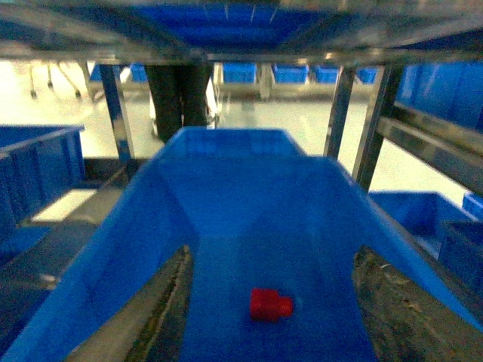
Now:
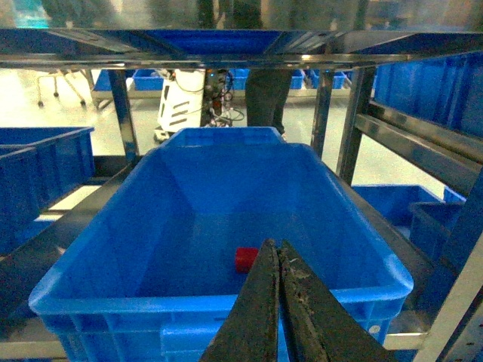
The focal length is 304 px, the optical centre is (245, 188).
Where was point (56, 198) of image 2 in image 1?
[40, 207]
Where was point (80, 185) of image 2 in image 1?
[69, 190]
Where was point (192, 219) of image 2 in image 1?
[194, 242]
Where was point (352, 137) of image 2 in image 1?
[371, 142]
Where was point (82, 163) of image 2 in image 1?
[70, 166]
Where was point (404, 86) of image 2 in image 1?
[435, 88]
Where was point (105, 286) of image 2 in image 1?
out of view
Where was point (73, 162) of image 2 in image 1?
[59, 166]
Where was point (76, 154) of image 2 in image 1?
[63, 156]
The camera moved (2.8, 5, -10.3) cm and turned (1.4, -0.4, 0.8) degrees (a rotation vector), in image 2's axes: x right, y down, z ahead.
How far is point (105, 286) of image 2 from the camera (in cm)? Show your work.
Match in image 1: out of view, so can't triangulate
Depth by eye ≈ 34.7 cm
